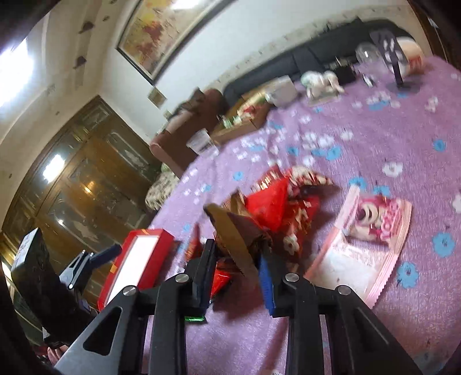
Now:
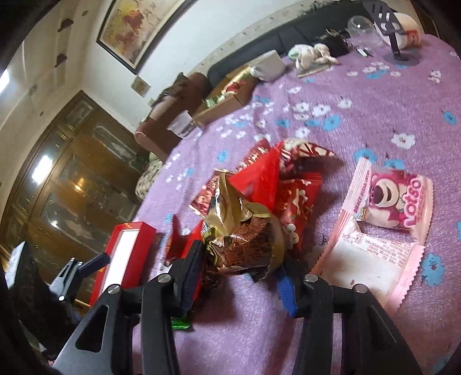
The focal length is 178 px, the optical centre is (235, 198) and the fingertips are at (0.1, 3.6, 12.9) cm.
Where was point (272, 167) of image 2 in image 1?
[281, 193]
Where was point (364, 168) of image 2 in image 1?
[355, 193]
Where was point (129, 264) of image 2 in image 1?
[147, 267]
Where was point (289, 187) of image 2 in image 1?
[293, 207]
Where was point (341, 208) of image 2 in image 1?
[333, 225]
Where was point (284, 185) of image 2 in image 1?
[290, 205]
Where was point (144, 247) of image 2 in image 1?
[162, 253]
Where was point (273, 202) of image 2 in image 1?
[280, 219]
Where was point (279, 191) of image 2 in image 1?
[286, 210]
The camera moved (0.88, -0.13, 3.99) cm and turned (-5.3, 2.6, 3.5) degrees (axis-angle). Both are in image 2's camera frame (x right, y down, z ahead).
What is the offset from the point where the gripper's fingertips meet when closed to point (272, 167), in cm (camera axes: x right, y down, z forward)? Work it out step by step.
Match in image 1: (281, 193)
Lens distortion: small
Without the rotation = (281, 193) rotated by (5.3, -2.6, -3.5) degrees = (272, 174)
Parallax in y = 174 - 167 = 7 px, too small to triangulate
Depth by eye ~ 13.4 cm
Right of the camera = (x - centre x) * depth / focal length = (272 - 235) * 13.4 / 178 = 2.8 cm
Down from the camera = (y - centre y) * depth / focal length = (167 - 198) * 13.4 / 178 = -2.3 cm
Offset = (right, down, depth) - fingertips = (2.8, -2.3, 13.4) - (0.1, 3.6, 12.9) = (2.7, -5.9, 0.5) cm
If I closed now, would that point be between the fingertips? no
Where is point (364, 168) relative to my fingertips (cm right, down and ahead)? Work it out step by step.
Match in image 1: (355, 193)
Lens distortion: too large to triangulate
Depth by eye ~ 11.2 cm
Right of the camera ~ 10.3 cm
Down from the camera ~ -2.4 cm
Offset = (right, down, depth) - fingertips = (10.3, -2.4, 11.2) - (0.1, 3.6, 12.9) = (10.2, -6.0, -1.7) cm
If I closed now, would that point be between the fingertips? no
